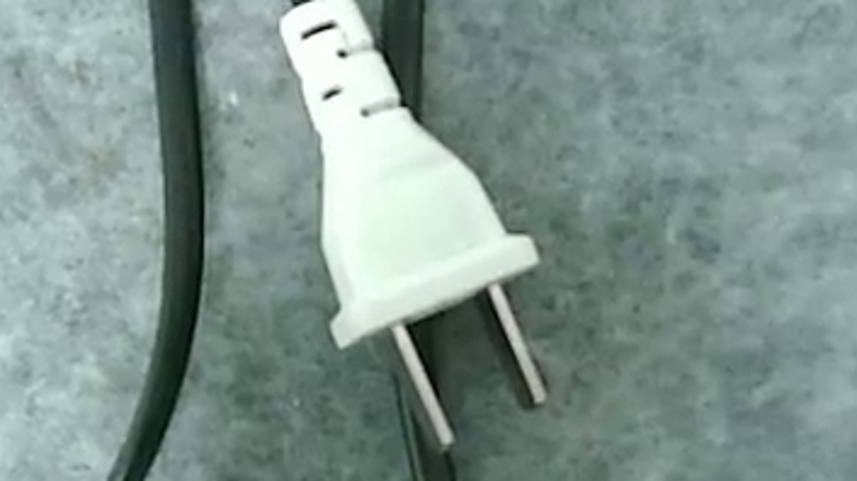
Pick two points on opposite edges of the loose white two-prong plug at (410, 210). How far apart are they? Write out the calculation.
Physical size ≈ 1.7 cm
Opposite edges: (329, 270), (467, 168)
Size in the image = √((467 - 329)² + (270 - 168)²) = 172 px
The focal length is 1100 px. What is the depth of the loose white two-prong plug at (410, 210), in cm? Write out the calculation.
Distance = focal length · physical size / size in the image = 1100 · 1.7 / 172 = 10.9 cm
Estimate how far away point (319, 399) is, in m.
0.12
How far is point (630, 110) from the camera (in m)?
0.12
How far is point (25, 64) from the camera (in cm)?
12.1
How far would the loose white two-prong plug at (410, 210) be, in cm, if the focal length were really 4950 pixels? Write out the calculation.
Distance = focal length · physical size / size in the image = 4950 · 1.7 / 172 = 48.9 cm
